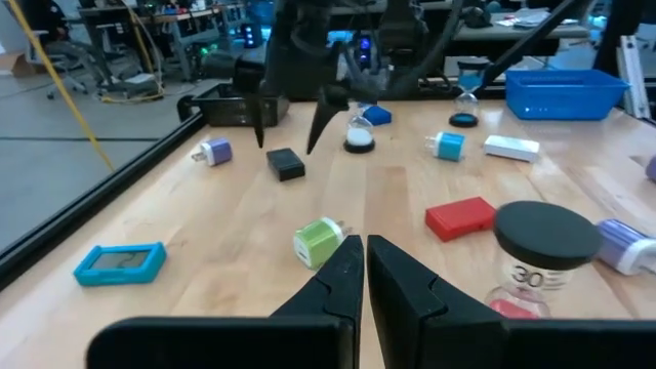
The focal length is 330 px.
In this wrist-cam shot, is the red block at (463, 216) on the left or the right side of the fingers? right
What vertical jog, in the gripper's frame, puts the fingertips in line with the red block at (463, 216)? 74 mm down
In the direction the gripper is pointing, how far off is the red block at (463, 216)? around 182 mm
